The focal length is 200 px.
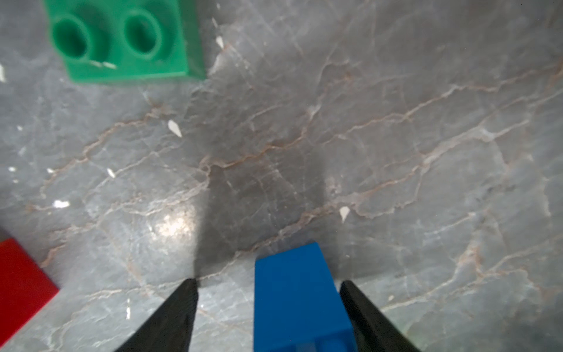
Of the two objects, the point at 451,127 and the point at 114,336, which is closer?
the point at 451,127

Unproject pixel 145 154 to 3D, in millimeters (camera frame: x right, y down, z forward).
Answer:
(-49, -8, 78)

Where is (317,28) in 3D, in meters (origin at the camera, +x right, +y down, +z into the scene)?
(0.016, -0.047, 0.067)

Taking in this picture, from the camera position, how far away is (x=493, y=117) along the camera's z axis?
0.262 ft

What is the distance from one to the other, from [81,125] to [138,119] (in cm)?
2.1

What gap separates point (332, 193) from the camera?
0.286ft

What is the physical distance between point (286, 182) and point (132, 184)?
0.064m

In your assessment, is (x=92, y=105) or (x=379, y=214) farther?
(x=379, y=214)

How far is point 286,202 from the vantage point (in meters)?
0.088

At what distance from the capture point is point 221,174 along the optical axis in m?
0.082

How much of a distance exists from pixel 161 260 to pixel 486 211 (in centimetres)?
15.7

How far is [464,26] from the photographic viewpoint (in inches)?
2.71

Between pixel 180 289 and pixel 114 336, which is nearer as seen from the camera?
pixel 180 289

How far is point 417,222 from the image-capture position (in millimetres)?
94

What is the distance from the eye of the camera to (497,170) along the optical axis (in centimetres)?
8.8

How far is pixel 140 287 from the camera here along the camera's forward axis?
9.9 cm

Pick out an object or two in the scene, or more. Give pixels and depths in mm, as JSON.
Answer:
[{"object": "blue brick", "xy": [296, 292], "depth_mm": 75}]
